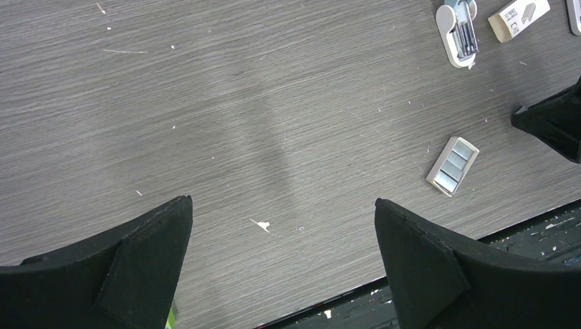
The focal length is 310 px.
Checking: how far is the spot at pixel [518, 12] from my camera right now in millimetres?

319 mm

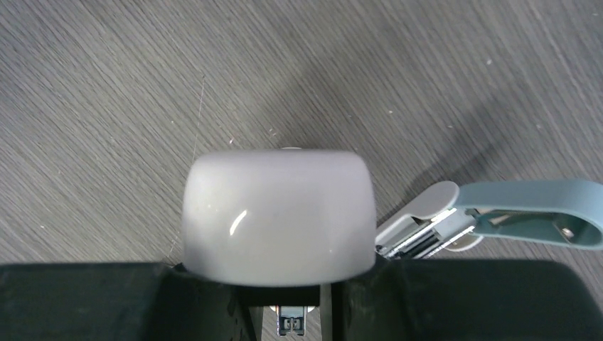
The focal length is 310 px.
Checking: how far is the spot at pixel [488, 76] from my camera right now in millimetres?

153 mm

